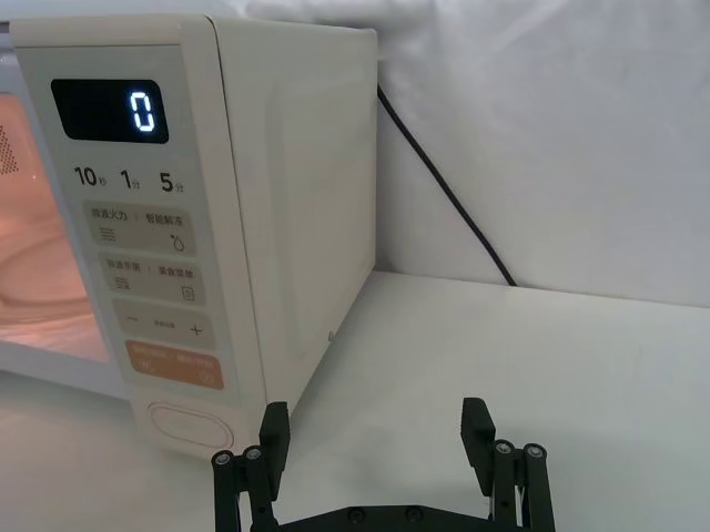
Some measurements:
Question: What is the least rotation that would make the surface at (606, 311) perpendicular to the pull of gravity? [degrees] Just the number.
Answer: 0

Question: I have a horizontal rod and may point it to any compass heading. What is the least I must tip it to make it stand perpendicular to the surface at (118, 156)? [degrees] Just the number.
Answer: 0

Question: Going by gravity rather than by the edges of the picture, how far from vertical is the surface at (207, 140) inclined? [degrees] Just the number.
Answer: 2

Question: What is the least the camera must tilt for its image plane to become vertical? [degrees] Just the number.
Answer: 27

